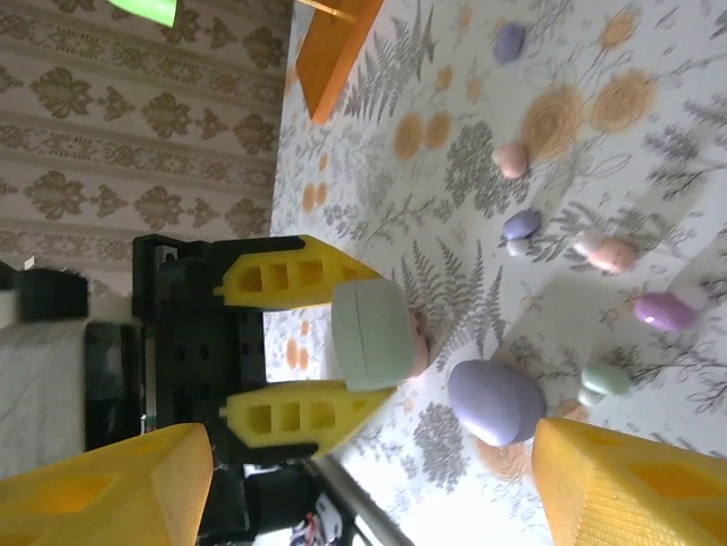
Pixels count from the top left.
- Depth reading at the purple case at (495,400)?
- About 244 millimeters
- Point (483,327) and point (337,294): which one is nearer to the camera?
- Point (337,294)
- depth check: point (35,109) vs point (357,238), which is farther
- Point (35,109)
